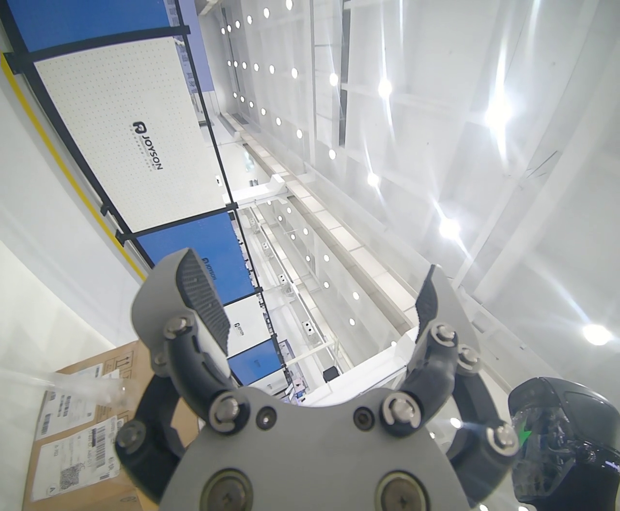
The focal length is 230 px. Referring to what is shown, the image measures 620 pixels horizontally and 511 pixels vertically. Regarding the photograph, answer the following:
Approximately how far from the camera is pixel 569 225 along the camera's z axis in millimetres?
4084

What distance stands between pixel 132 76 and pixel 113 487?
2.348 metres

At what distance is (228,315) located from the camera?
3583 mm

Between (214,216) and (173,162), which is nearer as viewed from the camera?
(173,162)

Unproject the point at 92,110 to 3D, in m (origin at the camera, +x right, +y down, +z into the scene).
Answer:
(-1.663, -1.077, 1.574)

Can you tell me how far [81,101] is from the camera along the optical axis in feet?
4.971

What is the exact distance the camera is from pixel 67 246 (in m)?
1.443

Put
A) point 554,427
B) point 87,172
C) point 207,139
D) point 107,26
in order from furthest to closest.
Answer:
point 207,139 → point 87,172 → point 107,26 → point 554,427

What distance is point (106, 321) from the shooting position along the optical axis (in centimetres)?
159.6

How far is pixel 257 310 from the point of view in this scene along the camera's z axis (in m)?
3.819

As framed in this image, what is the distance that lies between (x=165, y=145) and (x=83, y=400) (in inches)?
86.81

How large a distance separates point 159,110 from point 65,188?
91.5 centimetres

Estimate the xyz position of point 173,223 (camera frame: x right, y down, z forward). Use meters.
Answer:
(-1.498, -0.337, 2.372)

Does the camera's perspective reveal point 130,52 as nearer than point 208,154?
Yes

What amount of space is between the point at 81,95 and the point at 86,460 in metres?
2.330

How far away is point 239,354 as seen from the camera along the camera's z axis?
170.39 inches

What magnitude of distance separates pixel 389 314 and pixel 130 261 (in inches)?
323.72

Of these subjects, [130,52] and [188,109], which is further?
[188,109]

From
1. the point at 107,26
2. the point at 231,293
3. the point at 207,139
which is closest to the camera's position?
the point at 107,26

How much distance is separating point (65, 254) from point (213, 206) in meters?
1.296

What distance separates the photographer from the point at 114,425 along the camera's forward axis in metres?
0.304

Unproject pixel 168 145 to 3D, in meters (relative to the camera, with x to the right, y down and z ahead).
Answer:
(-1.285, -0.958, 1.949)

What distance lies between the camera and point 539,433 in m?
0.347
